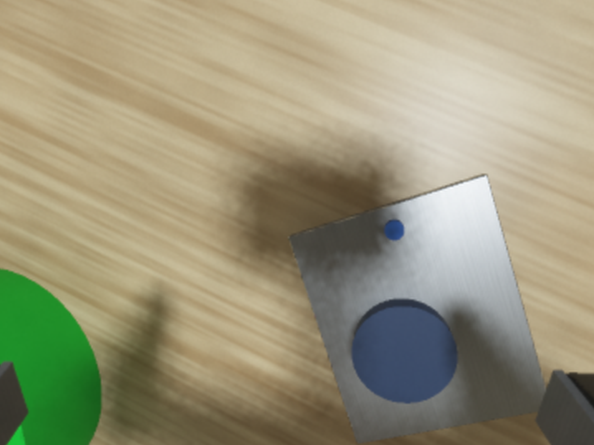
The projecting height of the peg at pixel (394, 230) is 7 mm.
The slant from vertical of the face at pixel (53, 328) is 7°.
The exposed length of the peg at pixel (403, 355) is 11 mm.
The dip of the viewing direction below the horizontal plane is 78°.
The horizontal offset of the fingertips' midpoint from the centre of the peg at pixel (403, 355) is 36 mm.
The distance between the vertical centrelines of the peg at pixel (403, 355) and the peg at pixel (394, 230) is 45 mm.
